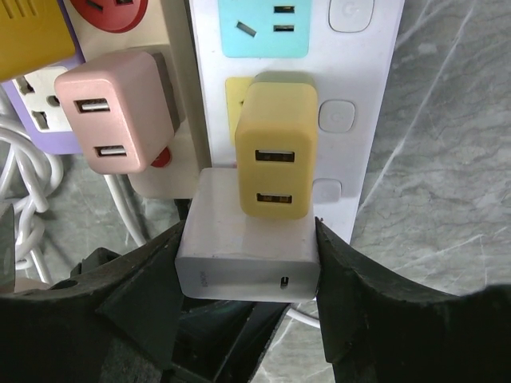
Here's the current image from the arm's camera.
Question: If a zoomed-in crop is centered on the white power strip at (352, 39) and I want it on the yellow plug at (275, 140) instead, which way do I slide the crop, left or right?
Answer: left

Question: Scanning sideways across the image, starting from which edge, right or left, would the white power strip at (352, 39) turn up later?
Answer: left

